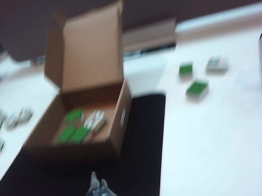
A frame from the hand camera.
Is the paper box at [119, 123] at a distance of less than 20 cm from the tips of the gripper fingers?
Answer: Nope.
